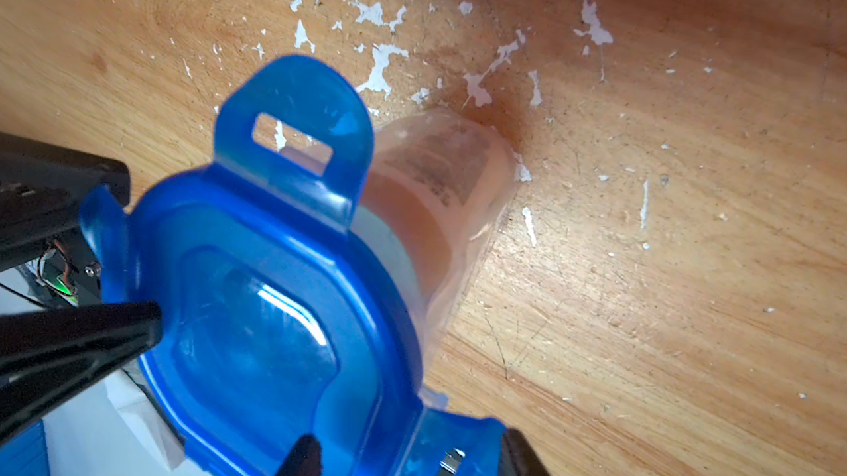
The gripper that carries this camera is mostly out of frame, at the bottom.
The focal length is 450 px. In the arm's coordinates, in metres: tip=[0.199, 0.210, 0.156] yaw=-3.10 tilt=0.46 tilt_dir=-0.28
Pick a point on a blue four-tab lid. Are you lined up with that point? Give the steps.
Blue four-tab lid: at (286, 352)
Going straight down, the gripper lands at: (423, 440)
Offset right in the image: about -0.033 m
Offset up in the image: about 0.013 m
Image right, in the arm's axes = (cos(yaw), sin(yaw)) = (cos(-3.10), sin(-3.10)) = (-0.999, -0.042)
Image up, in the arm's axes = (-sin(yaw), cos(yaw)) = (0.042, -0.999)
Move = offset right * image right + offset up * image up = -0.033 * (-0.999, -0.042) + 0.013 * (0.042, -0.999) = (0.034, -0.012) m
Target = tip + move = (0.199, 0.210) + (0.034, -0.012) = (0.233, 0.198) m
Length of the move = sqrt(0.034^2 + (-0.012)^2) = 0.036 m
Lined up (within 0.02 m)? 0.036 >= 0.02, so no
